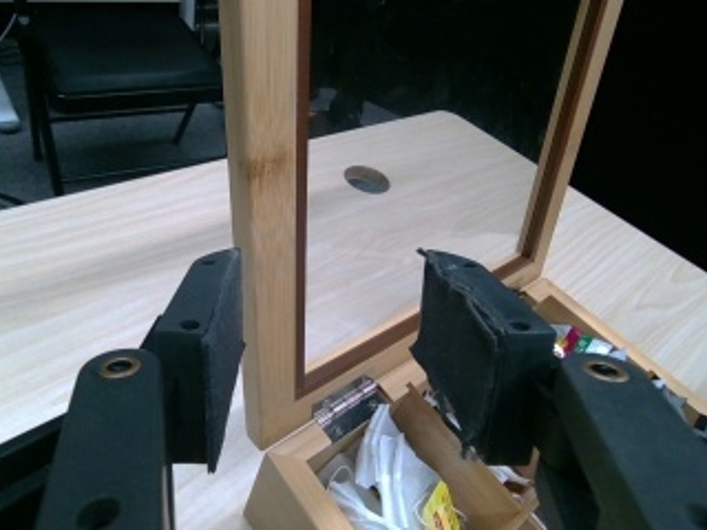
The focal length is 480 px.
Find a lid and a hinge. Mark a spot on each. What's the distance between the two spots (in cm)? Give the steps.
Lid: at (425, 182), depth ≈ 21.1 cm
Hinge: at (343, 411), depth ≈ 21.7 cm
Offset in the image plane ≈ 10.9 cm
Depth offset = 21.7 − 21.1 = 0.6 cm
Distance = √(offset in the image plane² + depth offset²) = √(10.9² + 0.6²) = 10.9 cm
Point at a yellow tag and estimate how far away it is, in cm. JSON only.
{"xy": [440, 509], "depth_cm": 20.5}
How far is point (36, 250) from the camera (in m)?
0.345
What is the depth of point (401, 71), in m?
0.170
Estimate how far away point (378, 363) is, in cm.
22.9
